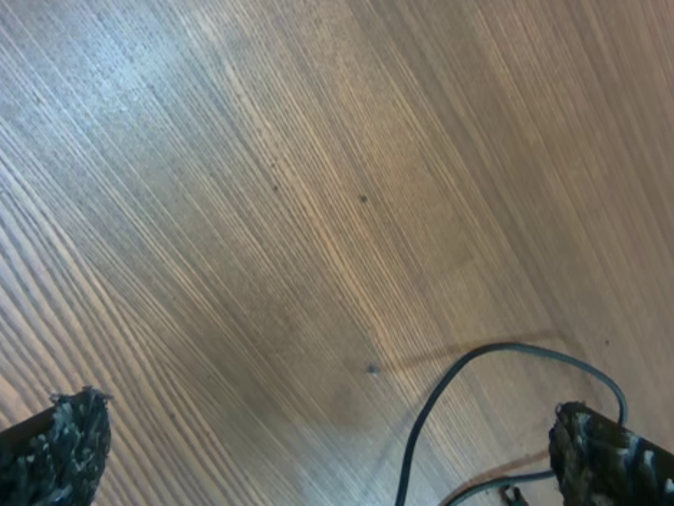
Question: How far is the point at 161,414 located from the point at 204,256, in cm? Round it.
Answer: I get 10 centimeters.

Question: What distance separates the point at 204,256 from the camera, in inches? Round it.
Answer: Looks like 11 inches.

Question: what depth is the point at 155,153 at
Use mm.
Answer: Roughly 275 millimeters from the viewpoint.

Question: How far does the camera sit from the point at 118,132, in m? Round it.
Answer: Roughly 0.27 meters from the viewpoint.

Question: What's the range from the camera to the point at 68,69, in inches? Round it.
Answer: It's roughly 10 inches from the lens.

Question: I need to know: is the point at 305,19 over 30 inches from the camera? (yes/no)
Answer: no

